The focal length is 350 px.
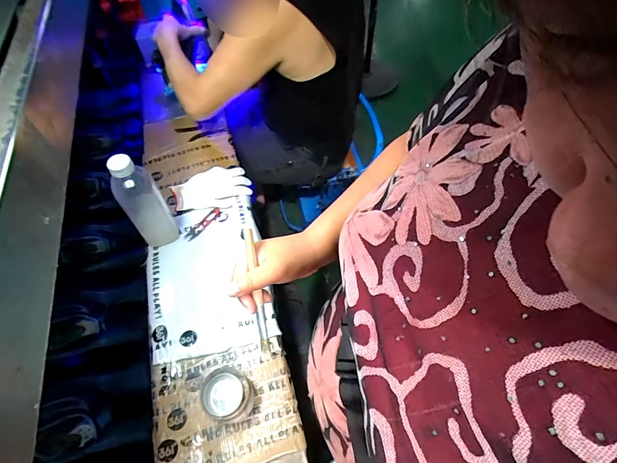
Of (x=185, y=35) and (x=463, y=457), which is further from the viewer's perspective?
(x=185, y=35)

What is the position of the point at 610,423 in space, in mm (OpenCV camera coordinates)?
(126, 80, 147)

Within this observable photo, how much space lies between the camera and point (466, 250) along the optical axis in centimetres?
22.2

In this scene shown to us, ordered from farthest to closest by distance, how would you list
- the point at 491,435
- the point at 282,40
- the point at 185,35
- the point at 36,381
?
the point at 185,35 → the point at 282,40 → the point at 36,381 → the point at 491,435

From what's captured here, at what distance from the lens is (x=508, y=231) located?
20.8 cm

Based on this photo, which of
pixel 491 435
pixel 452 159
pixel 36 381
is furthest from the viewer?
pixel 36 381

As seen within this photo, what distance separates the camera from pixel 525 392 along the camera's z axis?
17.4cm

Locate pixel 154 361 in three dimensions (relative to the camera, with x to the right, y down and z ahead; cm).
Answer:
(-29.6, 25.0, 67.4)

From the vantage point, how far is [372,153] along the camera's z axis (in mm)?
1289

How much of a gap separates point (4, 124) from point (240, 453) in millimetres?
573

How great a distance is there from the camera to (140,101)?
1166 millimetres

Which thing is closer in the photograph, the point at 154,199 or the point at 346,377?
the point at 346,377

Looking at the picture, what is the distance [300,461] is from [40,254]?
0.49m

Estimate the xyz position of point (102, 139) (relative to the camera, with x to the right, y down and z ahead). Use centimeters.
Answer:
(-62.7, -28.1, 107.0)

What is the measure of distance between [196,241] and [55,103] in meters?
0.38

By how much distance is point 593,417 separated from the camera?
0.496 feet

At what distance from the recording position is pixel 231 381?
61.4 cm

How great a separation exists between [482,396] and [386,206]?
14.9cm

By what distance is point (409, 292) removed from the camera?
0.24 m

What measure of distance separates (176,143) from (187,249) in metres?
0.38

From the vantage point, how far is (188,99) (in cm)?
87.4

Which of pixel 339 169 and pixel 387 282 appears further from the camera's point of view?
pixel 339 169

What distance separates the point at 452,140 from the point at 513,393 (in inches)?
6.36
